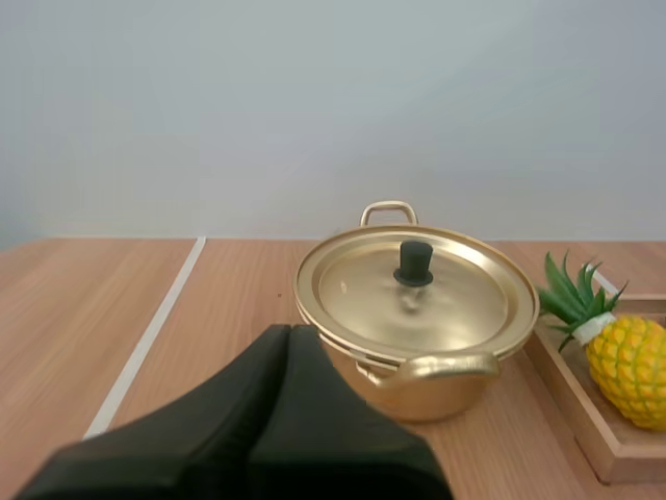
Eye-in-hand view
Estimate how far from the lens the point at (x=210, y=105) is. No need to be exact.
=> 43 centimeters
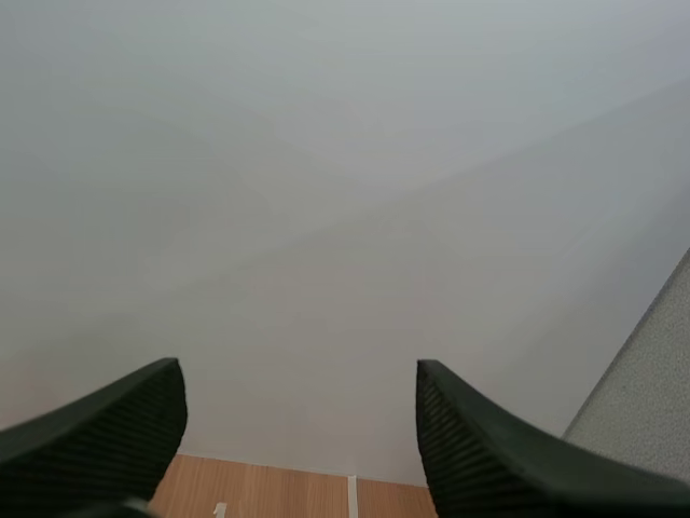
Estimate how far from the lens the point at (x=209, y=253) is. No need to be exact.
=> 40 centimeters
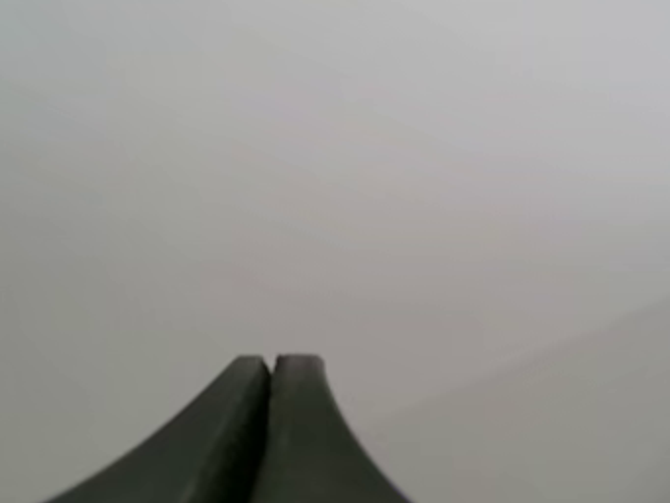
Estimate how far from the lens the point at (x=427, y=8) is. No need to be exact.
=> 43 centimeters
